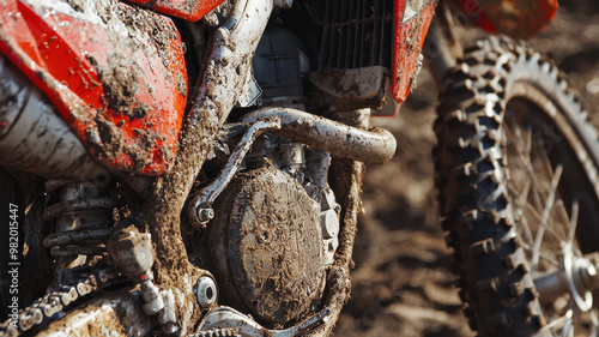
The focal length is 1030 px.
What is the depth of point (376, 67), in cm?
112.6
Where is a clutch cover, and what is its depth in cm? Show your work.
Position in the image: (267, 246)
Edge pixels: (256, 169), (279, 323)
Size in the image = √((279 − 256)² + (323 − 169)²) = 156 px
Real size ≈ 15.4 cm
Depth = focal length × real size ÷ size in the image = 1030 × 15.4 ÷ 156 = 101.7 cm
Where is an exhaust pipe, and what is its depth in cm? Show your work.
Position in the image: (331, 134)
Edge pixels: (248, 114), (394, 152)
Size in the image = √((394 − 248)² + (152 − 114)²) = 151 px
Real size ≈ 15.9 cm
Depth = focal length × real size ÷ size in the image = 1030 × 15.9 ÷ 151 = 108.5 cm
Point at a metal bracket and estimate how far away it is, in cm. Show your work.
Position in the image: (227, 174)
Edge pixels: (192, 223), (268, 118)
Size in the image = √((268 − 192)² + (223 − 118)²) = 130 px
Real size ≈ 12.3 cm
Depth = focal length × real size ÷ size in the image = 1030 × 12.3 ÷ 130 = 97.5 cm
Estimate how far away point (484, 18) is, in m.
1.543
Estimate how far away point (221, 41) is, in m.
0.989
